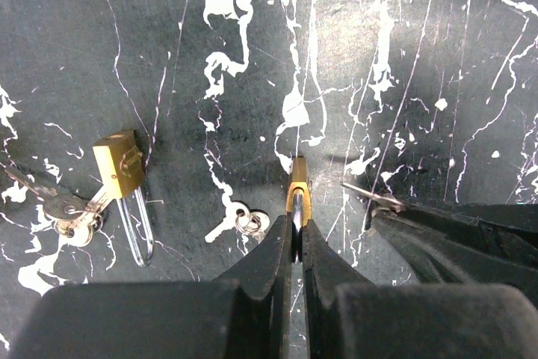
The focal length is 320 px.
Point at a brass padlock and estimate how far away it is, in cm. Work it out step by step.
Position in the image: (117, 152)
Endpoints: (112, 133), (129, 193)
Apparent size = √((129 - 112)² + (193 - 133)²) = 62 px
Physical size ≈ 3.0 cm
Depth = focal length · physical size / apparent size = 320 · 3.0 / 62 = 15.5 cm
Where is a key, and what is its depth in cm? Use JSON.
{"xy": [236, 212], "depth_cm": 18.9}
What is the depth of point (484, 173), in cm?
19.4
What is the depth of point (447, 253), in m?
0.128
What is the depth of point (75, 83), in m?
0.156
